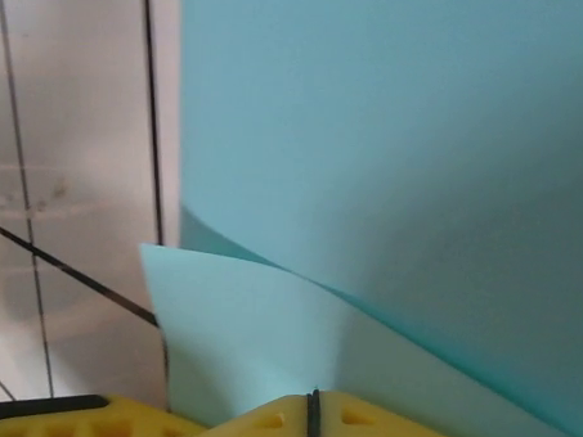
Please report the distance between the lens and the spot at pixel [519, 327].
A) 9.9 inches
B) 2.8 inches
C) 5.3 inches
B) 2.8 inches
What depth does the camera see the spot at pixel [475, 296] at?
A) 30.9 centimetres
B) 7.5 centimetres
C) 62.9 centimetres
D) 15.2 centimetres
B) 7.5 centimetres
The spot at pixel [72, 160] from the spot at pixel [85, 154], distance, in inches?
0.4 inches.
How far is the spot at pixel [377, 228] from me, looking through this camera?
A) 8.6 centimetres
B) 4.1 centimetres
A) 8.6 centimetres
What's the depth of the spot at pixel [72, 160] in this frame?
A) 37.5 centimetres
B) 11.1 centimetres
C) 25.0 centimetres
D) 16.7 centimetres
D) 16.7 centimetres
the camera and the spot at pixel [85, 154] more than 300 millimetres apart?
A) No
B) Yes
A) No
